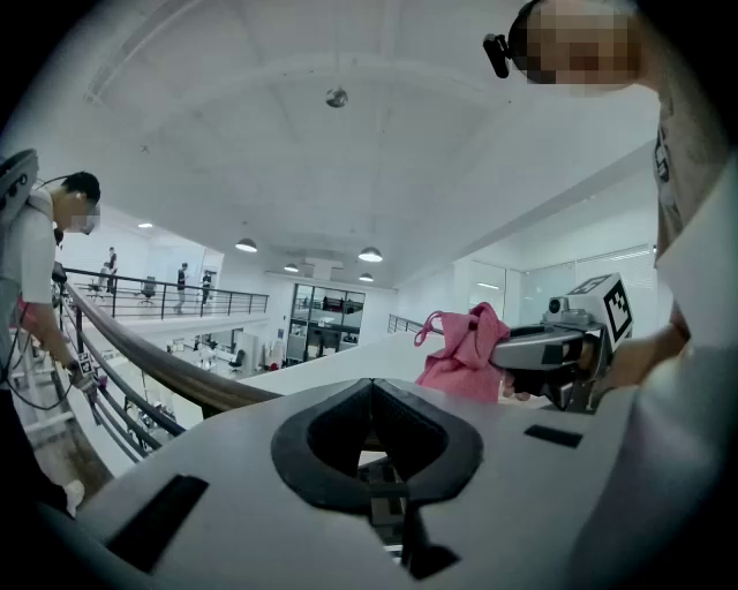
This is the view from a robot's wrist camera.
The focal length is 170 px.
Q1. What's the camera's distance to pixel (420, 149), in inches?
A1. 95.1 inches

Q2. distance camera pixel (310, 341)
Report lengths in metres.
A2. 8.298 metres

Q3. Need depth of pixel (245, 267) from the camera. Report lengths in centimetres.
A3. 597.1 centimetres

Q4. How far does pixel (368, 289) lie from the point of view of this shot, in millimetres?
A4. 8265 millimetres

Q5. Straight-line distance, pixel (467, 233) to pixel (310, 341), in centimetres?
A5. 816.3 centimetres

